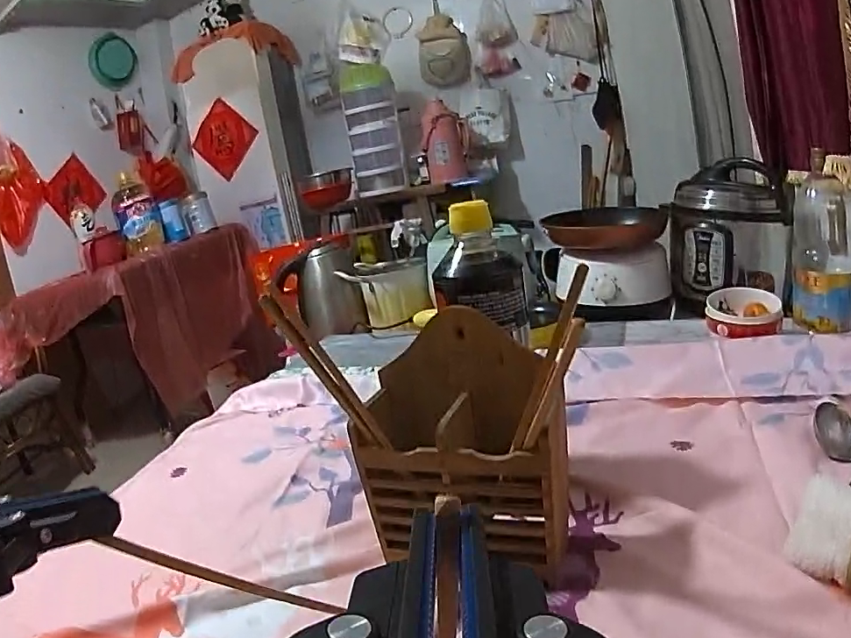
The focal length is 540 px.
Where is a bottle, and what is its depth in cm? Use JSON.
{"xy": [481, 277], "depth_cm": 41.1}
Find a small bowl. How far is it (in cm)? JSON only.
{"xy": [724, 325], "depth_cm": 68.7}
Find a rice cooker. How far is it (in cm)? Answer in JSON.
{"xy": [729, 230], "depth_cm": 83.2}
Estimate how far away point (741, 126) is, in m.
1.881
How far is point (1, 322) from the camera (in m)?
1.678
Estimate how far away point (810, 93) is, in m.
0.694
